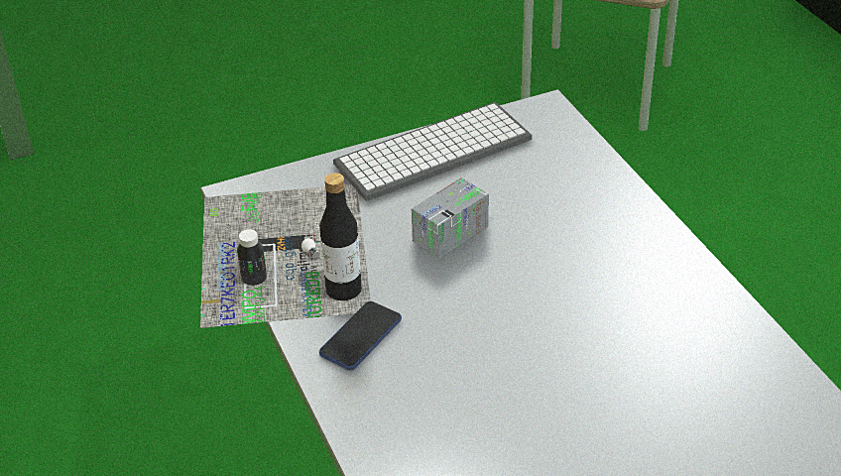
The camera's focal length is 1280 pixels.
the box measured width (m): 0.1
